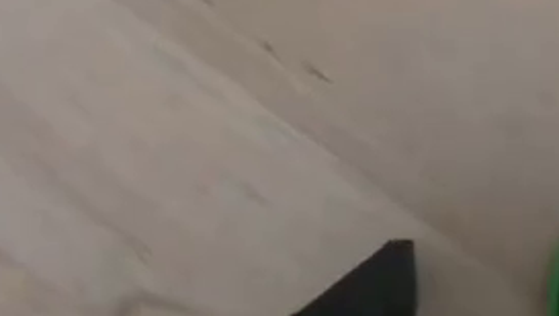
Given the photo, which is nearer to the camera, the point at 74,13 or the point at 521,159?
the point at 521,159

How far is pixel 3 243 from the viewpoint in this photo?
0.394ft

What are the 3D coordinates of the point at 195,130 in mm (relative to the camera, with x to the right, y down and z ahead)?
(-13, -5, 115)

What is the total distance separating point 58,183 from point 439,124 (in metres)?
0.06

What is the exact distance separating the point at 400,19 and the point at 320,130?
0.90 inches

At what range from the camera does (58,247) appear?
0.12m

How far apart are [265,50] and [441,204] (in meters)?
0.04

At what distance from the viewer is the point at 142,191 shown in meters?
0.12

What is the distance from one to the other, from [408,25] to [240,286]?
5.0 centimetres

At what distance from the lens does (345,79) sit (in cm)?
11.1

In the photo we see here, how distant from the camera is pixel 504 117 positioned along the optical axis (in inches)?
4.08

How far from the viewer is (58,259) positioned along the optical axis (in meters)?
0.12

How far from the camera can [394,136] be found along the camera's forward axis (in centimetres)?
10.8

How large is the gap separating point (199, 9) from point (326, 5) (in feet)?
0.07

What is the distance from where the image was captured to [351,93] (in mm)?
110

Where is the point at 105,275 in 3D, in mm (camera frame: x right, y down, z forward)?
(-27, 19, 116)

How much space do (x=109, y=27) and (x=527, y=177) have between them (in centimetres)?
7.4

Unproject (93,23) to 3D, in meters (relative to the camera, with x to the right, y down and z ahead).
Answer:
(-0.030, -0.023, 0.122)

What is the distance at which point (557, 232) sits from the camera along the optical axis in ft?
0.33
